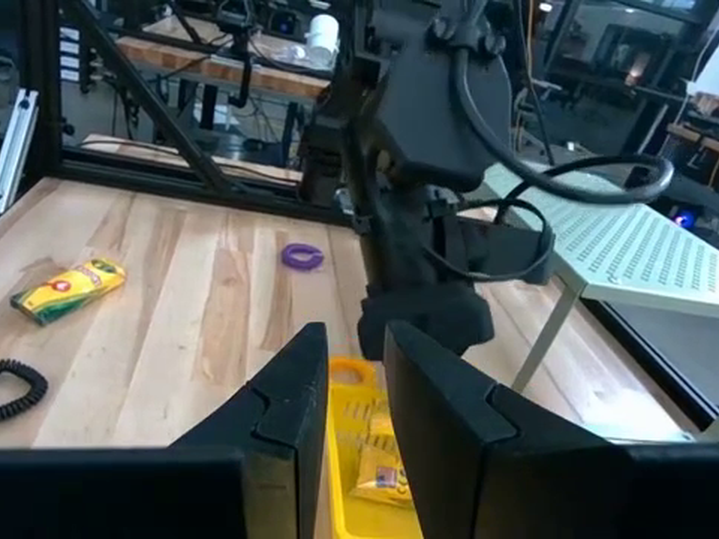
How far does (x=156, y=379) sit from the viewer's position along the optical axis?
0.367 m

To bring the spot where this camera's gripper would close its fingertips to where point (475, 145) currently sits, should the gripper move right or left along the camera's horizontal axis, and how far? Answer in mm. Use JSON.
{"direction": "right", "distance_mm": 48}

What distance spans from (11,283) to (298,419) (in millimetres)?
457

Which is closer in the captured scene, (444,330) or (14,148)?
(444,330)

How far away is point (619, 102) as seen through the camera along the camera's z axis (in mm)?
3934

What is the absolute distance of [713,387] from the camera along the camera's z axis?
0.560 m

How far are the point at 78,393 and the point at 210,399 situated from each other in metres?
0.094

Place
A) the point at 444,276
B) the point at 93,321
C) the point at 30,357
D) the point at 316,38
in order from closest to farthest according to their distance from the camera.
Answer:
the point at 444,276 < the point at 30,357 < the point at 93,321 < the point at 316,38

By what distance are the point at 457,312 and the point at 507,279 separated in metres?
0.076

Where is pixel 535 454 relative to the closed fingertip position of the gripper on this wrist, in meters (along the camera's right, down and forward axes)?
(0.017, 0.002, -0.056)

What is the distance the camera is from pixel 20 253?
0.446 m

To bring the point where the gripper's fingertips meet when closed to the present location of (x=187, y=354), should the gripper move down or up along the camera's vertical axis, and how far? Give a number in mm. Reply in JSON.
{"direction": "down", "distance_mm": 53}

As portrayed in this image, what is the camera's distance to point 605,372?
1.821 feet

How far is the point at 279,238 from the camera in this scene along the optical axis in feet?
2.023

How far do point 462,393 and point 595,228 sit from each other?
45.2cm

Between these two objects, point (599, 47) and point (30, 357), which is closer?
point (30, 357)

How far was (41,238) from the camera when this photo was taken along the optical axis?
0.477m

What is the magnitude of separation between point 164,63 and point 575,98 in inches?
137.59

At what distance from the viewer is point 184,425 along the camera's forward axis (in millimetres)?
338

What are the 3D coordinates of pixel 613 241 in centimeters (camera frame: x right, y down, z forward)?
(22.4, -2.5, 45.1)

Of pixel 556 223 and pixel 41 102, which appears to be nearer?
pixel 556 223

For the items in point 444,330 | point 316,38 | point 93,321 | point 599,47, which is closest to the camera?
point 444,330

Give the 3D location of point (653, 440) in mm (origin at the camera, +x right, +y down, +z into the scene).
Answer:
(273, 160, 475)

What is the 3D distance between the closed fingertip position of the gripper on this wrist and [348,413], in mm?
286

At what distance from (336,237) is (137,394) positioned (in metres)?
0.367

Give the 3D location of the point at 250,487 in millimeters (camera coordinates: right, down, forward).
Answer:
(-8, 16, 34)

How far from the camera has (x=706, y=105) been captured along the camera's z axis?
12.088 feet
